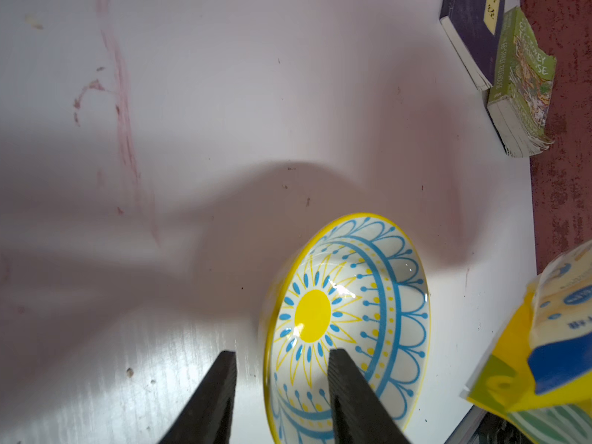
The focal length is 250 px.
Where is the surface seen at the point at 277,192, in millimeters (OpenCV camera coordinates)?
(-12, -18, 160)

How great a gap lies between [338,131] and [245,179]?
0.295ft

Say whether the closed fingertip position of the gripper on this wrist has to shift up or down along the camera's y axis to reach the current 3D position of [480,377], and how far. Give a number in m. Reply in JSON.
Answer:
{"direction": "down", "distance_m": 0.021}

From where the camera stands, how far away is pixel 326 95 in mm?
188

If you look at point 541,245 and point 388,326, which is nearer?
point 388,326

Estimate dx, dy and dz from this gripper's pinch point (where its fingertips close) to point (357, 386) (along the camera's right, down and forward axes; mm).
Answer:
(23, -4, -20)

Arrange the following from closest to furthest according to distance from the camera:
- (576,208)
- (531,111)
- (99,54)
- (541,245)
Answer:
1. (99,54)
2. (531,111)
3. (576,208)
4. (541,245)

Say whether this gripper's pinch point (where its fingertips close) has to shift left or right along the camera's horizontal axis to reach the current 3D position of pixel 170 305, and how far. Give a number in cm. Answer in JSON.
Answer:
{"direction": "left", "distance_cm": 5.7}

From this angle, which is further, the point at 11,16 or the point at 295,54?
the point at 295,54

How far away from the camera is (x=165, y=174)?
0.389 feet

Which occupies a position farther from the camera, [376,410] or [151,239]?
[151,239]

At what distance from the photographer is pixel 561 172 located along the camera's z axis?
0.56 meters

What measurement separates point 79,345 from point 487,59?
20.25 inches

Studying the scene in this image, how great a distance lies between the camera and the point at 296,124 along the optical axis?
0.17 meters

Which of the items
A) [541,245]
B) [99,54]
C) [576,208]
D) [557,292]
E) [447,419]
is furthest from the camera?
[541,245]

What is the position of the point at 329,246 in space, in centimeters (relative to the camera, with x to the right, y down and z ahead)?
(2.0, 1.4, 15.7)

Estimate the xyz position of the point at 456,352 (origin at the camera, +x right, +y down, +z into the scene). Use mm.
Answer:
(194, 148, 314)

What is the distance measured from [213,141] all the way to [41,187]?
0.244 ft

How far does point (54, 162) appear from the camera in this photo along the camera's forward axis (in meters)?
0.09

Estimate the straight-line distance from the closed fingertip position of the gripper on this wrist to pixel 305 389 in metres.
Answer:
0.07

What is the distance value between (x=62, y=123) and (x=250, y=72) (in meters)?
0.10

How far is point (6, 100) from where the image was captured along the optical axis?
0.09 metres

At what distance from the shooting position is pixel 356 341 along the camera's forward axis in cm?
17.1

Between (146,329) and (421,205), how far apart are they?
0.866 feet

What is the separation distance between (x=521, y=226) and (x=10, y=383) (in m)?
0.67

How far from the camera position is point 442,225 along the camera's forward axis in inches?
11.71

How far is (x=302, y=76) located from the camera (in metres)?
0.17
